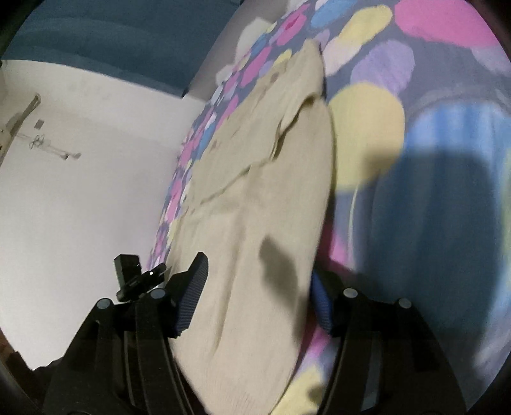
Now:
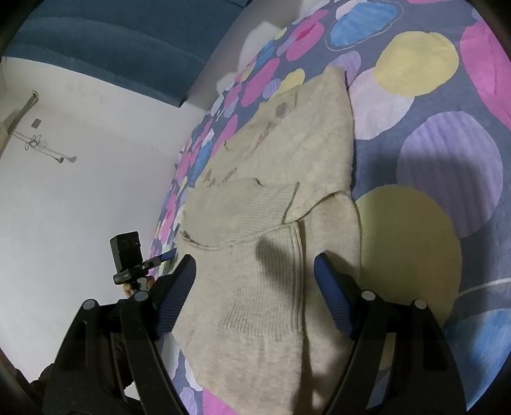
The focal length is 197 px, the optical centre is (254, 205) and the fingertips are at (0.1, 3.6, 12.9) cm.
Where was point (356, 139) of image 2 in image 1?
[326, 75]
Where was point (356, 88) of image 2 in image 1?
[326, 50]
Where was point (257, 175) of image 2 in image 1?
[257, 121]
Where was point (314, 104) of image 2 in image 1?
[297, 67]
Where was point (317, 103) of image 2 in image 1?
[299, 62]
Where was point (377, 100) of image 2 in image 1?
[339, 52]
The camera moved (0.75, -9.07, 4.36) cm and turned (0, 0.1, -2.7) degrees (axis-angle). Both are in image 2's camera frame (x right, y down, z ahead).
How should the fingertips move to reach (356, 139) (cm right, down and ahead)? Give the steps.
Match in image 1: (326, 75)
Lens distortion: too large to triangulate
Estimated depth ≈ 13.3 cm
Right of the camera ≈ 8.0 cm
Down from the camera ≈ -5.2 cm
Offset = (right, down, depth) - fingertips = (8.0, -5.2, 13.3) - (0.1, 3.6, 12.9) = (7.9, -8.8, 0.4) cm
If I closed now, would that point be between the fingertips? no
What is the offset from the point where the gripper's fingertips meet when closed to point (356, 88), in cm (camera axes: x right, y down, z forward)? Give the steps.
Match in image 1: (326, 50)
Lens distortion: too large to triangulate
Estimated depth ≈ 14.7 cm
Right of the camera ≈ 9.8 cm
Down from the camera ≈ -11.3 cm
Offset = (right, down, depth) - fingertips = (9.8, -11.3, 14.7) - (0.1, 3.6, 12.9) = (9.7, -14.9, 1.8) cm
If I closed now, would that point be between the fingertips? no
